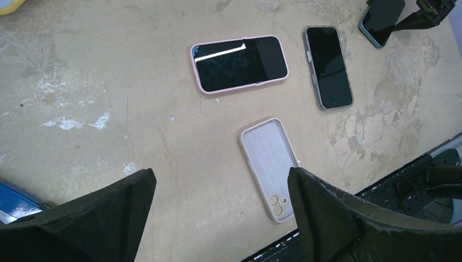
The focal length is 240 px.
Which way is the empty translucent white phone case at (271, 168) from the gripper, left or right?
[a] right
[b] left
a

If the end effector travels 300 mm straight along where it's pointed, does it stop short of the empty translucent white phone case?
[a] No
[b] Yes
a

